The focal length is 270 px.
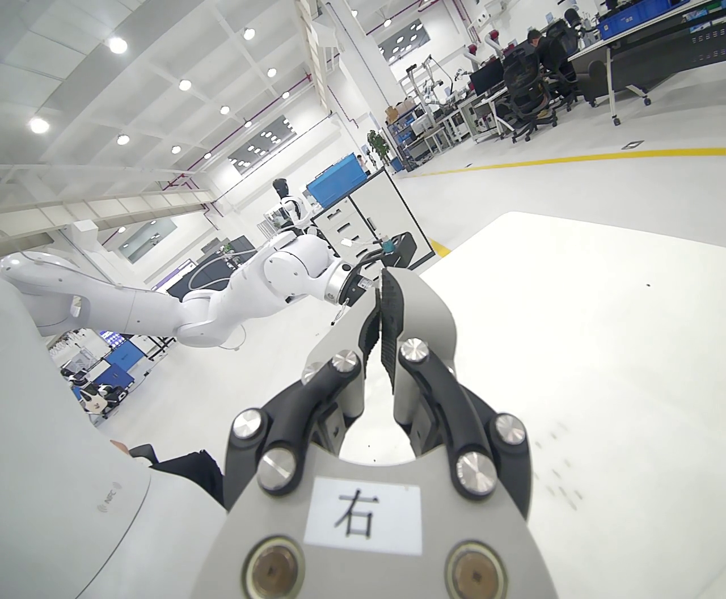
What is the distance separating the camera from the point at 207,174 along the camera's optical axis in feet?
19.471

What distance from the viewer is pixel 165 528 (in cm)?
32.7

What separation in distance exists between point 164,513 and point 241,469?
0.459m

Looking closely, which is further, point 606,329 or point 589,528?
point 606,329

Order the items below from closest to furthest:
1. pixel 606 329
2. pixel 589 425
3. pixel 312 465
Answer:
pixel 312 465
pixel 589 425
pixel 606 329

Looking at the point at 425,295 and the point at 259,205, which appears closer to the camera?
the point at 425,295

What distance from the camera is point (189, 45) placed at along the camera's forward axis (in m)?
3.370

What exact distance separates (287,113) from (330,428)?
281.38 inches

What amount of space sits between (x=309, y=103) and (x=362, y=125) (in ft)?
4.098

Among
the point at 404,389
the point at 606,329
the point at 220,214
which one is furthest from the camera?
the point at 220,214

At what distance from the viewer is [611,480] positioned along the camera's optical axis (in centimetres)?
20.4

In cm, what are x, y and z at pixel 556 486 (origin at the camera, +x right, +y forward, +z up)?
(17.1, 22.7, -18.1)

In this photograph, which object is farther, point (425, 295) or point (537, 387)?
point (537, 387)

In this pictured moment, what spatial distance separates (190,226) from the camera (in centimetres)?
572.5

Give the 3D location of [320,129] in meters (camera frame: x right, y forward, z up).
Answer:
(-0.939, 5.915, 3.387)

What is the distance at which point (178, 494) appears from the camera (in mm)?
383

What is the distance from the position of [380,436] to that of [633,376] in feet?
1.022

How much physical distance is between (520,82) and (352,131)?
141.23 inches

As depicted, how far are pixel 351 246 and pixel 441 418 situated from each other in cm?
222.1

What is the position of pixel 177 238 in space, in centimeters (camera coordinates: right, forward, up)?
(-393.0, 564.5, 95.8)

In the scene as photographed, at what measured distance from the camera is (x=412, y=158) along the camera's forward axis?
598.4 cm

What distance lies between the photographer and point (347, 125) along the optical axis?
596.3cm

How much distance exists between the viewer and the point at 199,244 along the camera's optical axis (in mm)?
5765
